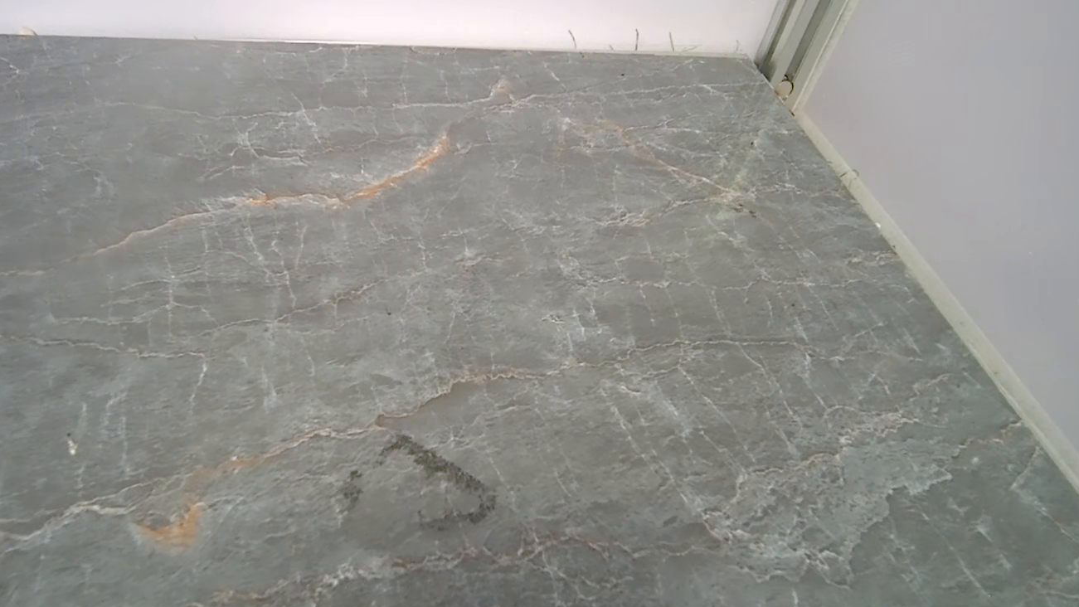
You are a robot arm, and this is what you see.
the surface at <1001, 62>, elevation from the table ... 2.4 inches
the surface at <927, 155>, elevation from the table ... 0.6 inches
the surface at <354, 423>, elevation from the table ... 0.0 inches
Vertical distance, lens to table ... 6.8 inches
